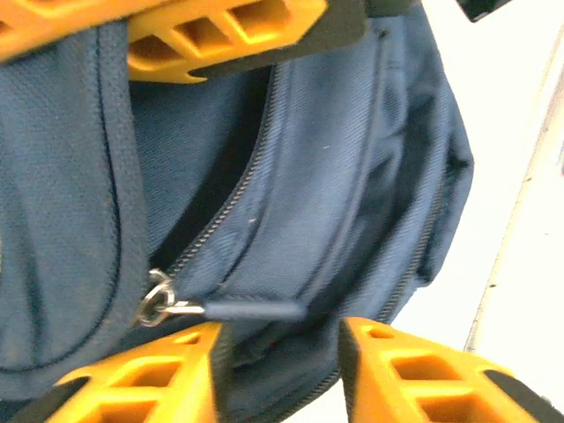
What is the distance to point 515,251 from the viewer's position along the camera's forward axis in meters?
0.22

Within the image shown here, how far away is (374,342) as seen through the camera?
2.98 inches

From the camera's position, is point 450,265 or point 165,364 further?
point 450,265

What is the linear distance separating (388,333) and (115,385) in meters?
0.06

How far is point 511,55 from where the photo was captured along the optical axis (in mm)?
271

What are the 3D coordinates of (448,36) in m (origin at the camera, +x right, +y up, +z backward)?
(0.129, 0.131, -0.258)

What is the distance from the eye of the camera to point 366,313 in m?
0.11

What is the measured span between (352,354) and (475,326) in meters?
0.16

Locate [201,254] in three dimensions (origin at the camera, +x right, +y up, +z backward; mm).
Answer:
(-19, -11, -83)

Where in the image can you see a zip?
[225,207]

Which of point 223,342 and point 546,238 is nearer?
point 223,342

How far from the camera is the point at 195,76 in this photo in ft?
0.23

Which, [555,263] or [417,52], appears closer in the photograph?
[417,52]

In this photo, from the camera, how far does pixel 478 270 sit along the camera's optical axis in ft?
0.69

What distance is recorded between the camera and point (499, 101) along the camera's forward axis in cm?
25.4

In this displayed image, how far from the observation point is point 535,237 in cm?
22.8

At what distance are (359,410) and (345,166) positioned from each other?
0.07 m

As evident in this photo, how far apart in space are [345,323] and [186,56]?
0.233 feet
